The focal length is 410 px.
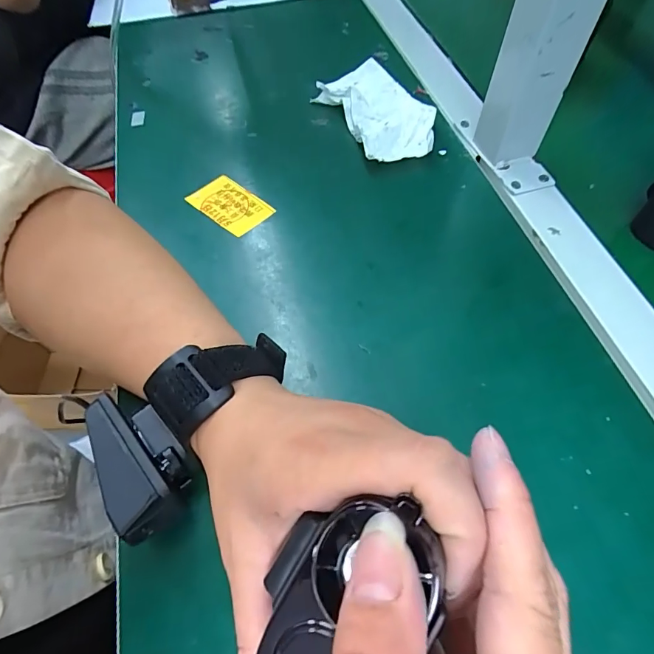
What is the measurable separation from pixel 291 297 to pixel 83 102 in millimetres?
592

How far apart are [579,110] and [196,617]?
97.6 centimetres

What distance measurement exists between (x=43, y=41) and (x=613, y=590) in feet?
2.778

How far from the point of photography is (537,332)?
268 millimetres

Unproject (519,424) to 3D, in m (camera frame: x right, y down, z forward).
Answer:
(0.111, 0.056, 0.238)

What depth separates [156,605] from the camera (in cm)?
19.4

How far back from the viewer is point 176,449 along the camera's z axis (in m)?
0.195

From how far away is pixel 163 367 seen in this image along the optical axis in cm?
19.1

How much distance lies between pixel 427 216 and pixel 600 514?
0.732 feet

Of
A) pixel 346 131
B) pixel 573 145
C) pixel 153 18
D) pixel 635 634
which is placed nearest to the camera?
pixel 635 634

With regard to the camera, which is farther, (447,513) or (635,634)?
(635,634)

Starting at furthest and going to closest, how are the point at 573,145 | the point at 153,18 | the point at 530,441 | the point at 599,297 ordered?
1. the point at 573,145
2. the point at 153,18
3. the point at 599,297
4. the point at 530,441

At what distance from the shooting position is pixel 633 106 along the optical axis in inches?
30.22

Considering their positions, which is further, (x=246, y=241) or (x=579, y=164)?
(x=579, y=164)

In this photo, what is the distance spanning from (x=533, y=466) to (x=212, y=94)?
47.5 cm

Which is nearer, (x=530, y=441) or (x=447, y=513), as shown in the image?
(x=447, y=513)

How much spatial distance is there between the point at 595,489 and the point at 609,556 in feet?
0.102

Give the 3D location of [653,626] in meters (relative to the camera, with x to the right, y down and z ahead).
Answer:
(0.146, 0.134, 0.185)

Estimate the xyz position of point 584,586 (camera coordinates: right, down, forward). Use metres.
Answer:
(0.121, 0.122, 0.194)

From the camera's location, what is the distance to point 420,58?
0.742m

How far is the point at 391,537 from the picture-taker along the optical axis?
110 mm

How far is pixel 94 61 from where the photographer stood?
0.625 meters

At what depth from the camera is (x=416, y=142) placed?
34.2 cm
